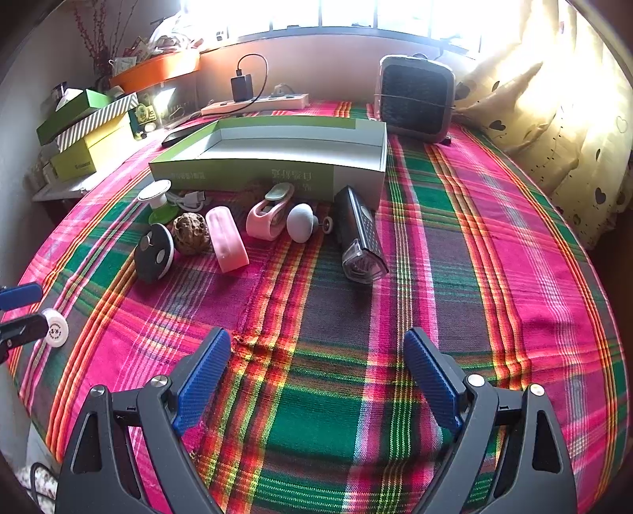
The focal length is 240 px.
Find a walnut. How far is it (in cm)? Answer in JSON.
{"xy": [192, 233], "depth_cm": 14.6}
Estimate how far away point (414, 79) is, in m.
0.245
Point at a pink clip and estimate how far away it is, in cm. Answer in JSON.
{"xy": [271, 214], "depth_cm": 15.6}
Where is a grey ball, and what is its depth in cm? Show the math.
Location: (301, 223)
Endpoints: (289, 235), (313, 211)
Span in pixels = sqrt((313 - 289)**2 + (235 - 211)**2) = 34 px
Physical span ~ 2.2 cm
Distance = focal length * physical span / span in pixels = 240 * 2.2 / 34 = 15.5 cm
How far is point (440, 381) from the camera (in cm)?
7.1
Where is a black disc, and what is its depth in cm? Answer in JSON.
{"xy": [154, 253], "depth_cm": 14.0}
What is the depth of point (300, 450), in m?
0.083
